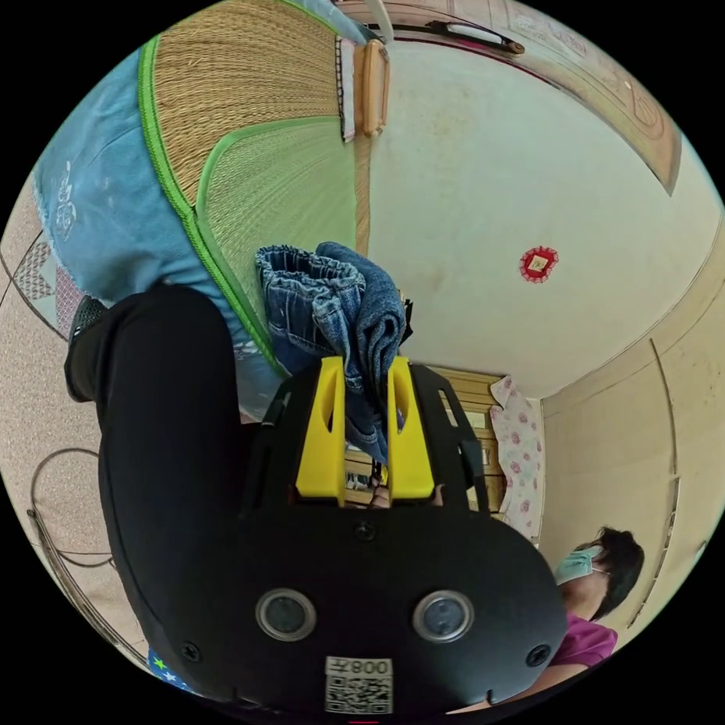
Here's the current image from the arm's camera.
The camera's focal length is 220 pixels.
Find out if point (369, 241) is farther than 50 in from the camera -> yes
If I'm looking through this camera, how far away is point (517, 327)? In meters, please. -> 1.993 m or so.
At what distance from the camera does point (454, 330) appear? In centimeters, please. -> It's about 231.7 cm away.
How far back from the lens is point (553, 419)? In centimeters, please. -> 257.6 cm or so.
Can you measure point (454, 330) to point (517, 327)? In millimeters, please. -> That's roughly 714 mm.
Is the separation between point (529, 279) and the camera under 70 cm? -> no
